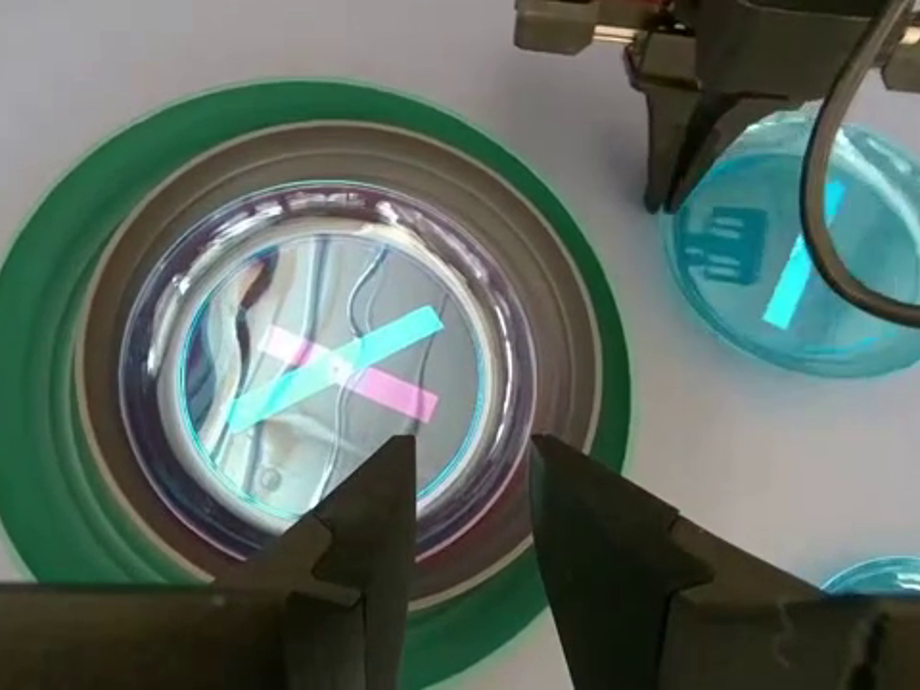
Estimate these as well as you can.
[INFO] fingertips → the round dark green plastic plate @ (81,543): 161 mm
[INFO] sideways alignment to the translucent cyan plate @ (754,288): 168 mm to the right
[INFO] gripper advance to level with the translucent cyan plate @ (754,288): 219 mm
